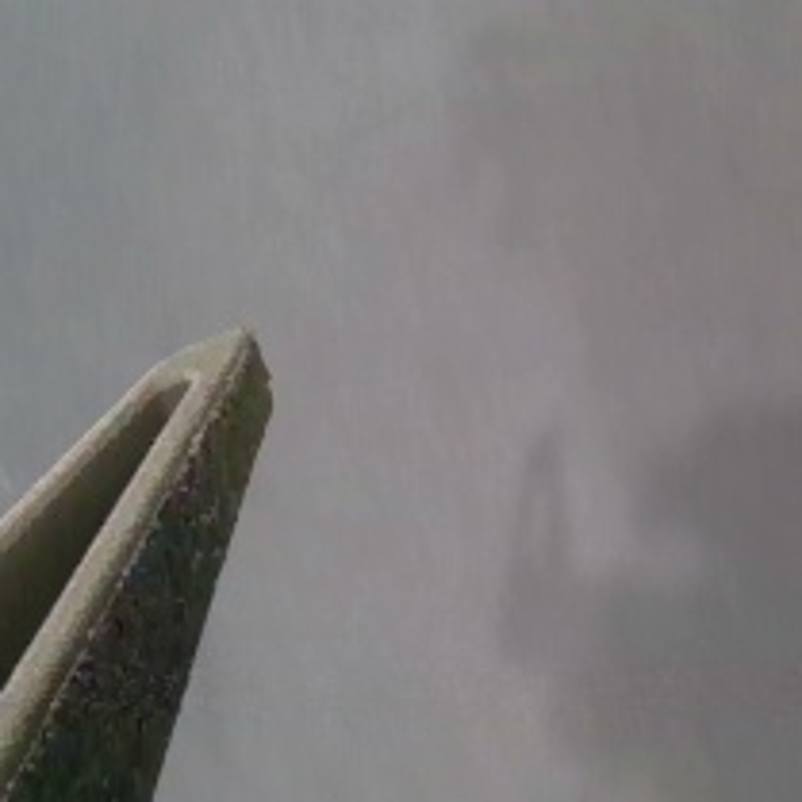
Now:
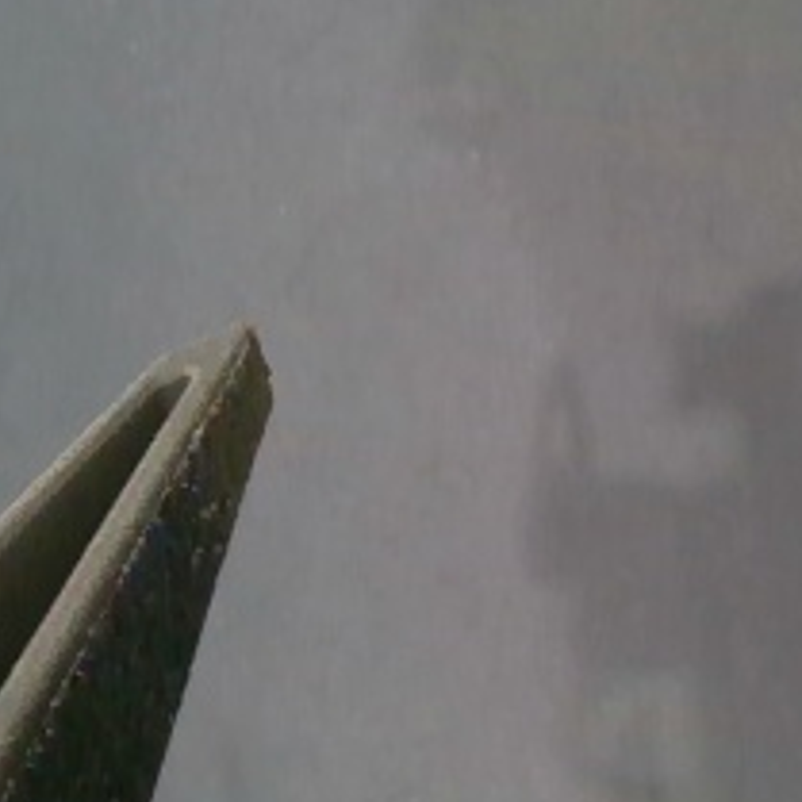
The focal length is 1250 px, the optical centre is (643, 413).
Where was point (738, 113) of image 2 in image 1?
[768, 72]
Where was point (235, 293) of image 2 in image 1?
[263, 212]
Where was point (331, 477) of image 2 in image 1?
[340, 400]
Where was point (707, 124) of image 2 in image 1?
[737, 81]
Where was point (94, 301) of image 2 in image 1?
[122, 210]
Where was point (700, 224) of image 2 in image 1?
[723, 175]
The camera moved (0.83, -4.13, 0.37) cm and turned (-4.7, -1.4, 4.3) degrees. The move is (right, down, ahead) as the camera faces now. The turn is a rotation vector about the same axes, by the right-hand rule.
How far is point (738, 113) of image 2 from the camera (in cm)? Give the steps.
Match in image 1: (768, 72)
Lens distortion: small
Without the rotation = (768, 72) rotated by (4.7, 1.4, -4.3) degrees = (772, -52)
Shift in y = -52 - 113 = -165 px
Pixels from centre = -52 - 413 = -465 px
Depth = (focal length · move down - pixels from centre · move ahead) / shift = (1250 · (-4.13) - (-465) · 0.37) / (-165) = (-5162.5 - (-172.05)) / (-165) = -4990.45 / (-165) = 30.2 cm
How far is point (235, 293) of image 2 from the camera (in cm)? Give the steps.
Match in image 1: (263, 212)
Lens distortion: small
Without the rotation = (263, 212) rotated by (4.7, 1.4, -4.3) degrees = (272, 136)
Shift in y = 136 - 293 = -157 px
Pixels from centre = 136 - 413 = -277 px
Depth = (focal length · move down - pixels from centre · move ahead) / shift = (1250 · (-4.13) - (-277) · 0.37) / (-157) = (-5162.5 - (-102.49)) / (-157) = -5060.01 / (-157) = 32.2 cm
